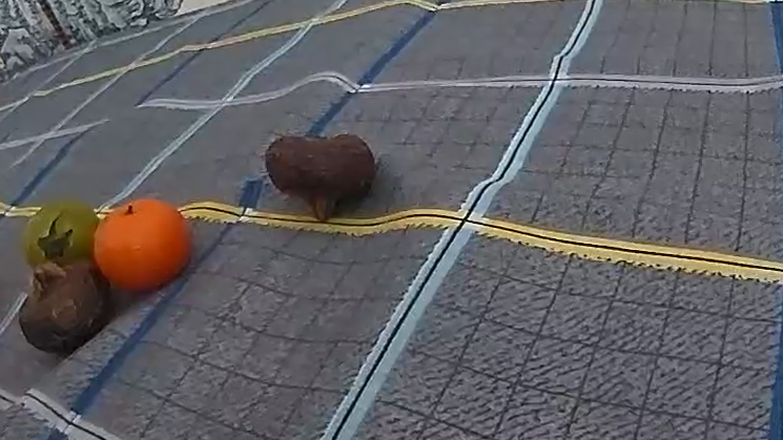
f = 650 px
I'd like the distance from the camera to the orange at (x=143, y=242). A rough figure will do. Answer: 9 inches.
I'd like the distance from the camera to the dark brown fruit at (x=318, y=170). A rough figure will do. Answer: 9 inches.
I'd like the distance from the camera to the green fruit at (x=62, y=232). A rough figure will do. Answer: 10 inches.
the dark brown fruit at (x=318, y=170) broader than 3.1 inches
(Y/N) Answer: N.
